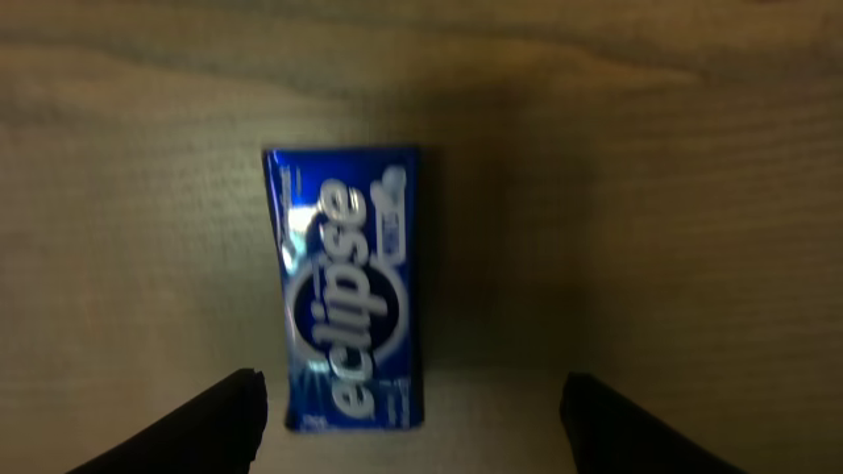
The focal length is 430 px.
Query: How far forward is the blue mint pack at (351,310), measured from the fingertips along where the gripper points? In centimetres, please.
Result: 1.2 cm
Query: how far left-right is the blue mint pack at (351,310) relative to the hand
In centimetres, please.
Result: 1.7 cm to the left
